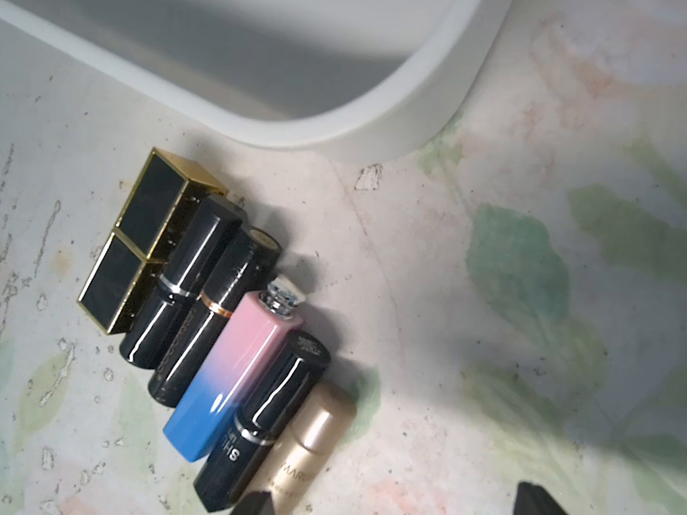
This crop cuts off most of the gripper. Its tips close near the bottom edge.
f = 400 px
The gap from the gripper tips to the lipstick at (271, 404) is around 7.0 centimetres.
